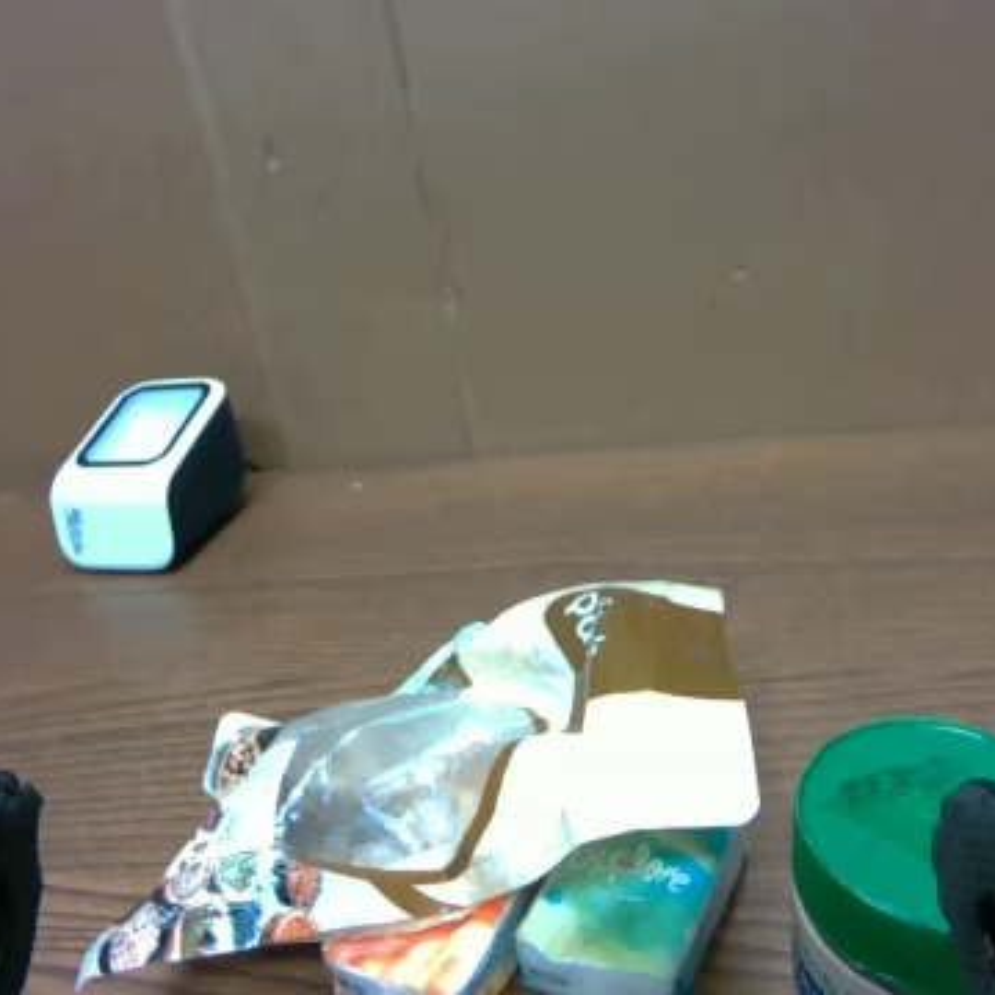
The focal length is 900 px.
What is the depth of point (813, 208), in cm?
53.2
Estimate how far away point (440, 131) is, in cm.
55.2
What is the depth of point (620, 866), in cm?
27.6
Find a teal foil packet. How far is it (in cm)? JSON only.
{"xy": [631, 902], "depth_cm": 26.4}
